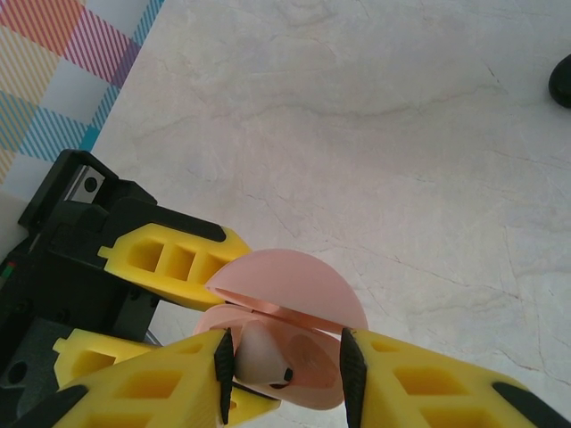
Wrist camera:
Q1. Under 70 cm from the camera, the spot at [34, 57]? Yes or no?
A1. yes

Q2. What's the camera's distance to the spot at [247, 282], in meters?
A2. 0.101 m

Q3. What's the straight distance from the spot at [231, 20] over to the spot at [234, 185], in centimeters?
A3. 24.5 cm

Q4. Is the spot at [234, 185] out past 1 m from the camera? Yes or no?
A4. no

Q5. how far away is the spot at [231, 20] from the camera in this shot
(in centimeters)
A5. 49.3 cm

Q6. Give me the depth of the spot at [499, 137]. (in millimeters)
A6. 308 mm

